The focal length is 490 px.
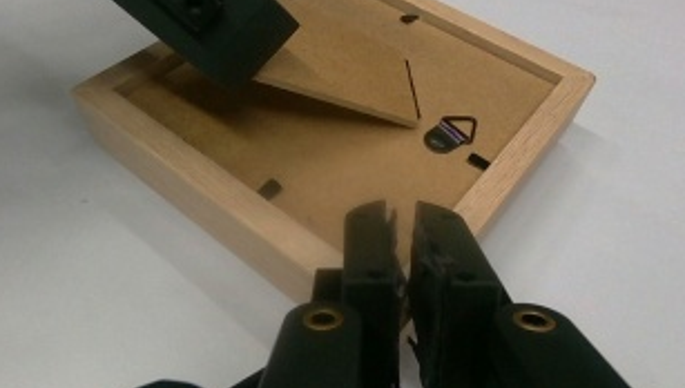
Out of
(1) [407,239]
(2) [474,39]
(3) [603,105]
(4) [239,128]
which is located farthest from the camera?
(3) [603,105]

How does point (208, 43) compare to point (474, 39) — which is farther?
point (474, 39)

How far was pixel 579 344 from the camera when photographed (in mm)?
65

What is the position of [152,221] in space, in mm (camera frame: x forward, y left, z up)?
(156, 61, -9)

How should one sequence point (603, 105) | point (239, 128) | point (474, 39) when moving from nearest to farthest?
point (239, 128)
point (474, 39)
point (603, 105)

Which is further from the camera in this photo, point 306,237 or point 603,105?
point 603,105

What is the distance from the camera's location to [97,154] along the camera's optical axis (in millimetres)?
172

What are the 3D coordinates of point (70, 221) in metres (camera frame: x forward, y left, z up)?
(0.155, 0.086, -0.009)

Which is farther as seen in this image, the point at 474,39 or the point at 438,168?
the point at 474,39

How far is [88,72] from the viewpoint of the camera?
0.199 m

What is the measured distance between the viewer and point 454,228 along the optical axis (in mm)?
91

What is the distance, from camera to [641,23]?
0.804ft

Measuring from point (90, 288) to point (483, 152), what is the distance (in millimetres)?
122

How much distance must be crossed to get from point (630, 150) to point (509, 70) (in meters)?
0.063

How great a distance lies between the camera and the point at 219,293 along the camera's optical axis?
5.59 inches

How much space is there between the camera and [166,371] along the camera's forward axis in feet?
0.416

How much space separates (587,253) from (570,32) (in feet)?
0.423

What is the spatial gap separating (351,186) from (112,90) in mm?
78

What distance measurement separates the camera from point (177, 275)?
0.145 metres

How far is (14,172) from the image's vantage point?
16.6cm

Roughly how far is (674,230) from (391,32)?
12.2 cm

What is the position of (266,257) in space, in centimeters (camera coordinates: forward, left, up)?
(12.8, 2.0, -1.7)

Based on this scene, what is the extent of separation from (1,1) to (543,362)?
26.8 centimetres
